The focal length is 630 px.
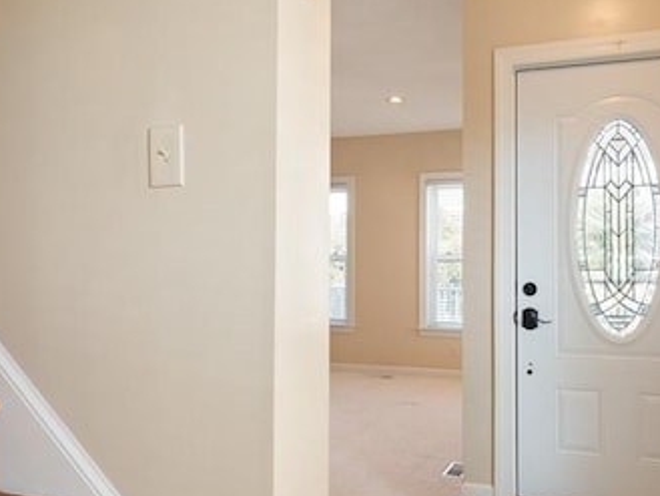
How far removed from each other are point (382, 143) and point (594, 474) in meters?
4.65

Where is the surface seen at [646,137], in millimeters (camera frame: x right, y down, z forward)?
(1387, -482, 2710)

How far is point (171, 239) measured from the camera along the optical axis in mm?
1333

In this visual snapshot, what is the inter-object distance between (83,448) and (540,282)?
2120 mm

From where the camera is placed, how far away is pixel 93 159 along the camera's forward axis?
1.42 meters

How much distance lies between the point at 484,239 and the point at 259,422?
6.38ft

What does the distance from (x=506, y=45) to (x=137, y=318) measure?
226cm

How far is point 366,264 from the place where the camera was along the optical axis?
690cm

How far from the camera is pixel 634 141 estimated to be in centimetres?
274

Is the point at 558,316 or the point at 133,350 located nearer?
the point at 133,350

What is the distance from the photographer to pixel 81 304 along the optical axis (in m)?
1.42

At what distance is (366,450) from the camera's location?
12.9 ft

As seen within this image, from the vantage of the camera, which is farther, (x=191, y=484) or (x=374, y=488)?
(x=374, y=488)

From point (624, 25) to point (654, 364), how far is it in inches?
58.3

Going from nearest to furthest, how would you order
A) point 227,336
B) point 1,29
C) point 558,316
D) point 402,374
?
point 227,336
point 1,29
point 558,316
point 402,374

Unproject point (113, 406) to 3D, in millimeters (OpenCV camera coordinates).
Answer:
(-464, 342, 1390)

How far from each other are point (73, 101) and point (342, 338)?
579 centimetres

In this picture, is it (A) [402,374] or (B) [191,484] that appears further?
(A) [402,374]

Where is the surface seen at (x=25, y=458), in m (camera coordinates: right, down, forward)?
(-0.68, 0.47, 1.45)

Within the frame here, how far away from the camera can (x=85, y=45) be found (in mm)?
1427

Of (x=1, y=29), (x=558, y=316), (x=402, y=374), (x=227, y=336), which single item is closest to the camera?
(x=227, y=336)

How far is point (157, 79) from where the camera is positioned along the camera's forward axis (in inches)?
53.3

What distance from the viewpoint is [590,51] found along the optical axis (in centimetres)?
274
